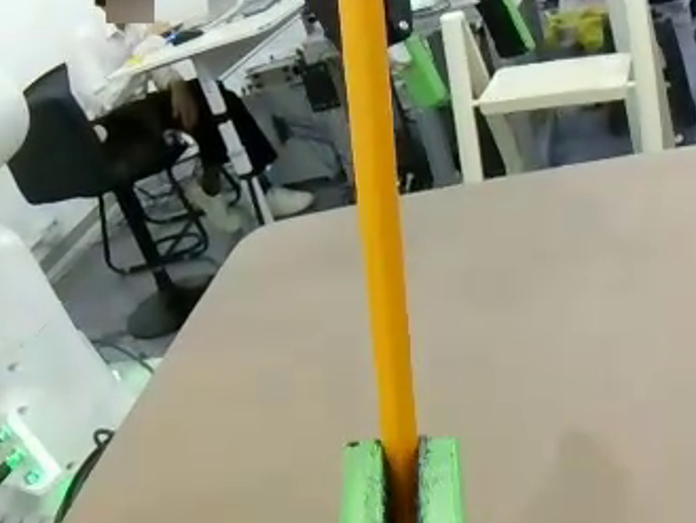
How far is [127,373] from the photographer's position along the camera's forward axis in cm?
81.8

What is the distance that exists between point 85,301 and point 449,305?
2597 mm

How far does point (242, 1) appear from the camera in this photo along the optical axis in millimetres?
2576

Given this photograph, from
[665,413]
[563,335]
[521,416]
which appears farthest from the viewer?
[563,335]

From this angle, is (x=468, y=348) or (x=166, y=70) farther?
(x=166, y=70)

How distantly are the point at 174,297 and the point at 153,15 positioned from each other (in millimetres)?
939

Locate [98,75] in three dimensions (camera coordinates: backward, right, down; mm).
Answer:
(-2336, -800, -601)

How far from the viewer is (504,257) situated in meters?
0.541

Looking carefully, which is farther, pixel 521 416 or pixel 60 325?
pixel 60 325

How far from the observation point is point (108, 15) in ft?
7.737

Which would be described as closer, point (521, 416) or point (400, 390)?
point (400, 390)

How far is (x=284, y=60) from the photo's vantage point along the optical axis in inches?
102.44

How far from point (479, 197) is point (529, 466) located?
313 mm

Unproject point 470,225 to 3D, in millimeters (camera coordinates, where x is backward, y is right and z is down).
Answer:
(-599, 96, -29)

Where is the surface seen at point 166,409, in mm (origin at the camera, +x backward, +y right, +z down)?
(-515, -126, 101)

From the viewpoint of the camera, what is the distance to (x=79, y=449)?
0.698 meters

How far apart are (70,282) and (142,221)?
77.1cm

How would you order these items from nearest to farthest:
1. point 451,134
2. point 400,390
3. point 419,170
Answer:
point 400,390, point 451,134, point 419,170

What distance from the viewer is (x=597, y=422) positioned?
373 mm

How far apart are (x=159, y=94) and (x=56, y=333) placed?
1796mm

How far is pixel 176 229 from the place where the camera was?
284.4 centimetres

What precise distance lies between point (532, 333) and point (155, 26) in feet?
7.538

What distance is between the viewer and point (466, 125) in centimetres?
143.0
